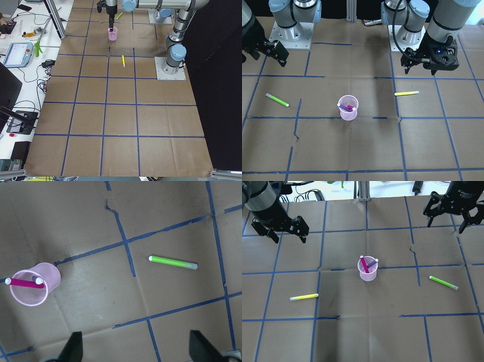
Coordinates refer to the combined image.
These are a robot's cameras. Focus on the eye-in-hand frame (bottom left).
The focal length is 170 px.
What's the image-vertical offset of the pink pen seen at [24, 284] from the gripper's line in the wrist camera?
Up: 0.5 centimetres.
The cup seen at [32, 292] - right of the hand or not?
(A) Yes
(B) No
(B)
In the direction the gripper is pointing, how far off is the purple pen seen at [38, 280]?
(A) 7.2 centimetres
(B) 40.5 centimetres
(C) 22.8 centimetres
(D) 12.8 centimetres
(C)
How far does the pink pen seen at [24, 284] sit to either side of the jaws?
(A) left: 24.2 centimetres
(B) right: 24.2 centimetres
(A)
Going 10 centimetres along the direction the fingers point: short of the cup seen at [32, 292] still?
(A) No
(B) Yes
(B)
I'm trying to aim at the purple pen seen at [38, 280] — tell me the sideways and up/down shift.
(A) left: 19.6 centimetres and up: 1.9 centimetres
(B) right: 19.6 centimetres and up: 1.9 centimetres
(A)
